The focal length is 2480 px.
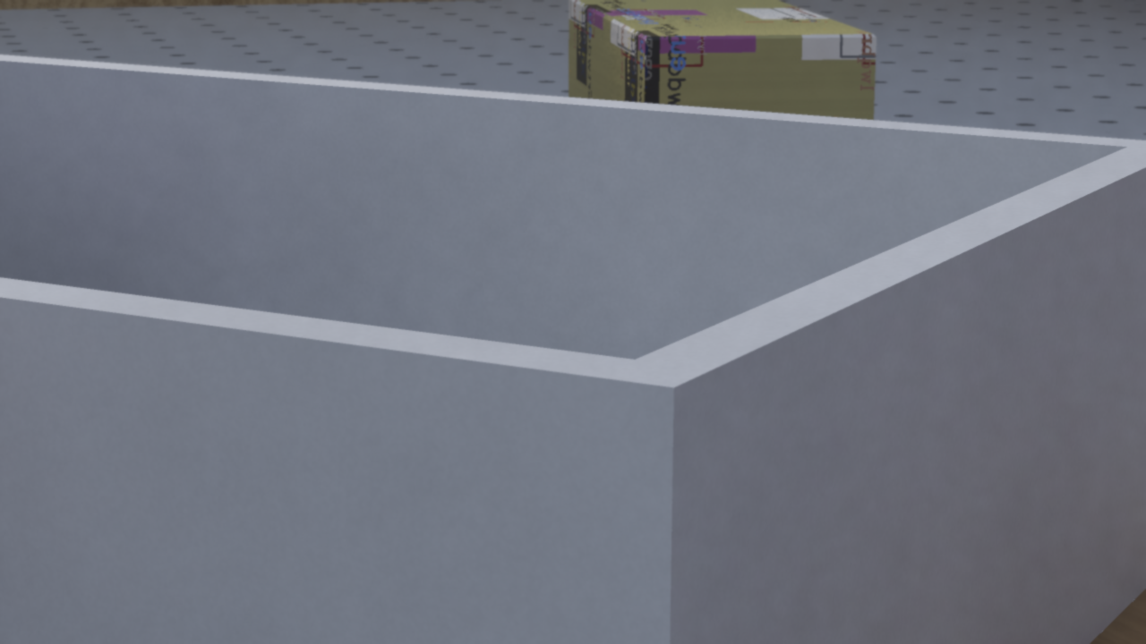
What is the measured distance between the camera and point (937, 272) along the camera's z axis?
0.317 m

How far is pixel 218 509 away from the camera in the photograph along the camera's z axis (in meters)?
0.283

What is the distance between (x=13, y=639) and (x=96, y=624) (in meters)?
0.014

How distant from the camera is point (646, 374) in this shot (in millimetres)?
257

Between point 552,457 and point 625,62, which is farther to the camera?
point 625,62

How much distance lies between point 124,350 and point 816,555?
84 mm

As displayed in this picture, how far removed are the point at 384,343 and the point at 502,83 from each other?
865 millimetres

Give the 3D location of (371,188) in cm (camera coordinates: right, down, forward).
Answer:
(-4.0, -2.7, 49.5)

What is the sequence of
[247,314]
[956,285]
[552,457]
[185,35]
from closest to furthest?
[552,457] < [247,314] < [956,285] < [185,35]

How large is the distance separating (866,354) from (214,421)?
78 mm

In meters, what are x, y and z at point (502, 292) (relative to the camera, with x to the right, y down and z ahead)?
(-0.014, -0.006, 0.484)

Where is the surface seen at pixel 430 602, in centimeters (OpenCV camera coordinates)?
(-1.6, 3.1, 27.1)

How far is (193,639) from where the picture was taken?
28.8cm

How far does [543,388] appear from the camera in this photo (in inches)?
10.19

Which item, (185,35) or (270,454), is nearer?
(270,454)

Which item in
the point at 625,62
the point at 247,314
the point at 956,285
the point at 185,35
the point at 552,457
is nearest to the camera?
the point at 552,457

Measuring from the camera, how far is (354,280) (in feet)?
1.643

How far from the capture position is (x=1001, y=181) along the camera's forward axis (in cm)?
43.1

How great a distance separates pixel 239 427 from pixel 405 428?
0.073 ft

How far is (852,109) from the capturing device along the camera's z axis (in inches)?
26.30

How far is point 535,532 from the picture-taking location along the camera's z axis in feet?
0.862

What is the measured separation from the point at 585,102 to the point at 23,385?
197 millimetres

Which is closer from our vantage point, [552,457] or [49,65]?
[552,457]
